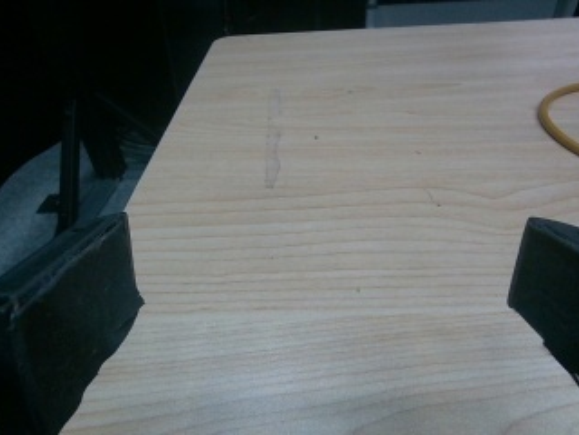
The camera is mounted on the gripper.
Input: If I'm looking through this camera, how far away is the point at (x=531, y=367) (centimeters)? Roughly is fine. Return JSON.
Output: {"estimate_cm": 14}
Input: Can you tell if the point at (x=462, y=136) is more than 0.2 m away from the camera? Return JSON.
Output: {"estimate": true}
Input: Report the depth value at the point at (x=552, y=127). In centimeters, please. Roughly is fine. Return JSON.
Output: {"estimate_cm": 26}
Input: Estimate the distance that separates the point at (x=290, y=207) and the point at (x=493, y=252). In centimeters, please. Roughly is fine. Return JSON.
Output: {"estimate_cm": 10}
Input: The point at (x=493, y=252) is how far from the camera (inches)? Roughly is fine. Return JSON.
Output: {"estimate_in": 7}
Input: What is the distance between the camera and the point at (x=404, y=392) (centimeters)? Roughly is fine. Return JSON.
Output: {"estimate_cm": 13}
